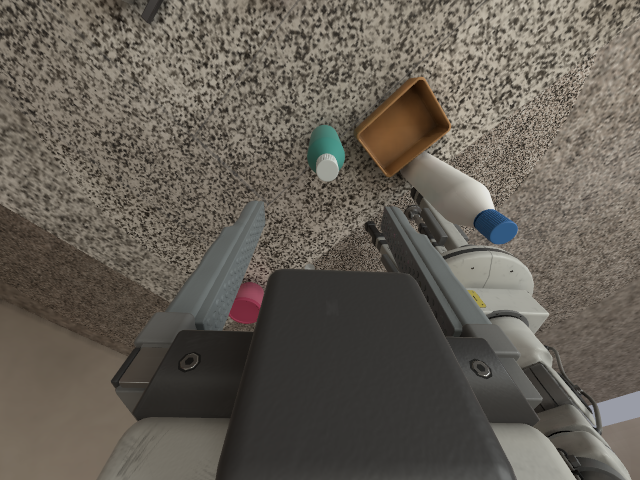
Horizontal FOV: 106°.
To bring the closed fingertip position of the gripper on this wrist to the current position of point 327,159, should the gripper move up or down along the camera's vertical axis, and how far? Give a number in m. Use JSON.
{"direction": "up", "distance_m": 0.079}

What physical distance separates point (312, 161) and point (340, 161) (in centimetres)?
3.9

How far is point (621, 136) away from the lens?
122.4cm

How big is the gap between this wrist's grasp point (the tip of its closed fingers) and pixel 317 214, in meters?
0.42

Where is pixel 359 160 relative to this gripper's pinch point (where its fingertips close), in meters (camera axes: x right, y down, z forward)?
(0.082, -0.153, 0.353)

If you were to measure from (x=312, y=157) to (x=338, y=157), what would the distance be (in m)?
0.04

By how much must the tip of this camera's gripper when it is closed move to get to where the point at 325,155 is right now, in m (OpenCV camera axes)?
(0.004, -0.090, 0.140)

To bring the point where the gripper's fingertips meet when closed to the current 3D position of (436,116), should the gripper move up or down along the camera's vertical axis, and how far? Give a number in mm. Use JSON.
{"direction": "up", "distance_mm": 217}

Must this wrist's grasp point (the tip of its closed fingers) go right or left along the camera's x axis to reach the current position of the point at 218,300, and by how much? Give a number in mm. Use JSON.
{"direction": "left", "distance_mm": 39}

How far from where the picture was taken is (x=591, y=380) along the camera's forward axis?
2407 millimetres

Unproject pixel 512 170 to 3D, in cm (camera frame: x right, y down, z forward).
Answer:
(104.2, -37.6, 131.3)

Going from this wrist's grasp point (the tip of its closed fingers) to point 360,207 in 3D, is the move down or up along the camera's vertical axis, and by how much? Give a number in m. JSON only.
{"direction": "up", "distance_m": 0.060}

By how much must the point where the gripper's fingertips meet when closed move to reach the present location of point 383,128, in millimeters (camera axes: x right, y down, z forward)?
(124, -205, 316)

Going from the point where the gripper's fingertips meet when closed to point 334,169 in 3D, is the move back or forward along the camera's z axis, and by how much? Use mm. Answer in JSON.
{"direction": "forward", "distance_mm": 129}

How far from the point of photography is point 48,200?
0.57 meters

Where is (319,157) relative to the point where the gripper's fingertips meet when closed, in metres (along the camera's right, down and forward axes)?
(-0.003, -0.090, 0.147)

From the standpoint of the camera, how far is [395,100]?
41.4 cm

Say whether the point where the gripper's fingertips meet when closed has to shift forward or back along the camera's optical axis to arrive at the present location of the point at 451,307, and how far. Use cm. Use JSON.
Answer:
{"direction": "back", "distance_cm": 8.0}

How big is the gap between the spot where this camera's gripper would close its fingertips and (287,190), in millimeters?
407

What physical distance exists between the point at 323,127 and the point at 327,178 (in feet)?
0.59
